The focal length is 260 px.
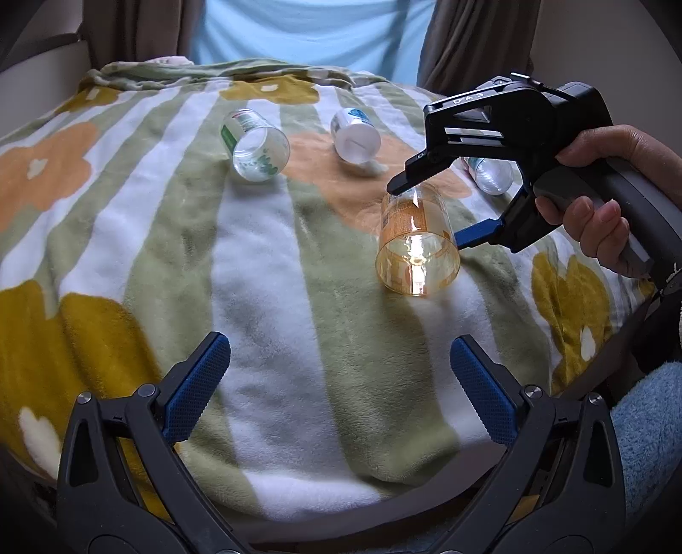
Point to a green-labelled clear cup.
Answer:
(256, 147)

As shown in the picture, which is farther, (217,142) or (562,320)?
(217,142)

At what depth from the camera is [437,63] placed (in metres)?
0.886

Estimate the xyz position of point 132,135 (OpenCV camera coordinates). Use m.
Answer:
(-0.354, -0.211, 0.301)

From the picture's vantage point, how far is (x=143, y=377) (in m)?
0.106

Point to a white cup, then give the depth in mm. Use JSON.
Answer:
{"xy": [356, 137], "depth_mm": 307}

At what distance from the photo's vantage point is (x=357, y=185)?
0.949ft

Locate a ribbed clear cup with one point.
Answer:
[490,173]

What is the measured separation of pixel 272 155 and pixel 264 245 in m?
0.112

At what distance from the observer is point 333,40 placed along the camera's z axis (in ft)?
2.839

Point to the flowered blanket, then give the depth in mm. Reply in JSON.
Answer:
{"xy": [264, 277], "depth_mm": 176}

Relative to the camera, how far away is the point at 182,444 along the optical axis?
95 mm

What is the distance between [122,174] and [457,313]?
0.399 meters

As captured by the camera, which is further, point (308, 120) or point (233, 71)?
point (233, 71)

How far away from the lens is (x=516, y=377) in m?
0.159

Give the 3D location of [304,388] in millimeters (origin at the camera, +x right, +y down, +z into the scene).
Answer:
(-22, 74, 138)

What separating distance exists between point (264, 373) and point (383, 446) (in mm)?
84

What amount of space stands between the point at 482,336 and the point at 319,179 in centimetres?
22.9

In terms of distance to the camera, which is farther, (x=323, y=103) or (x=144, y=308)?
(x=323, y=103)

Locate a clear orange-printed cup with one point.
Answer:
(416, 247)

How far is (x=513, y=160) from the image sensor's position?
0.449ft

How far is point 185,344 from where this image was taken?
131 mm
